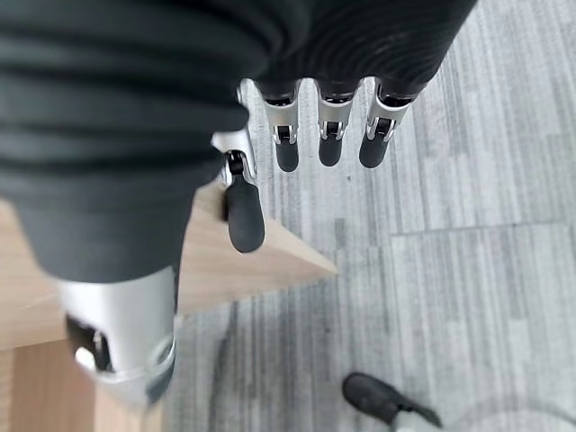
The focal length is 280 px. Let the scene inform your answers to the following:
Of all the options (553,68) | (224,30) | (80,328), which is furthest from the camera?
(553,68)

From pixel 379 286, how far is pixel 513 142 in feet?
1.262

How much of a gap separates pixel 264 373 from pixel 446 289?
0.409 meters

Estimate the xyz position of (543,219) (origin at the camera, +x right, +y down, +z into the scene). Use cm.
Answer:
(49.4, -2.3, 52.7)

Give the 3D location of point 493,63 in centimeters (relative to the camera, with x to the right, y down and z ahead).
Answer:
(45.2, -34.9, 58.9)

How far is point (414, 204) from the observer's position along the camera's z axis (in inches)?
23.40

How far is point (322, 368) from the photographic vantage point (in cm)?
58.8

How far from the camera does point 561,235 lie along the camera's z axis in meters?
0.515

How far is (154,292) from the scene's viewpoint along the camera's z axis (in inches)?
3.15

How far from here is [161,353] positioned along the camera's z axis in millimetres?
100

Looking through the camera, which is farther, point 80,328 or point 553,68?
point 553,68

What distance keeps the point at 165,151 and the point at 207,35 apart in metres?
0.022

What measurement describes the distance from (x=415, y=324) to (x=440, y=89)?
0.497 m

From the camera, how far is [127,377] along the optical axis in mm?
95

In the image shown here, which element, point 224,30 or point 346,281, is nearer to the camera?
point 224,30

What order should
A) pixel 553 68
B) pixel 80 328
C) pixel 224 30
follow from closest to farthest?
pixel 224 30
pixel 80 328
pixel 553 68

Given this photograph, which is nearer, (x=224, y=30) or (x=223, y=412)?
(x=224, y=30)

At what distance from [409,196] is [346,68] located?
0.580 meters

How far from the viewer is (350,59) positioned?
0.077 m

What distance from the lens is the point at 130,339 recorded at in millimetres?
87

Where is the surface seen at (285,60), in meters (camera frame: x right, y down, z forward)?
(0.002, -0.044, 0.073)

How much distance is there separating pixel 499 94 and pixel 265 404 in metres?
0.799

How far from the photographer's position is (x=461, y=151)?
58.5 centimetres
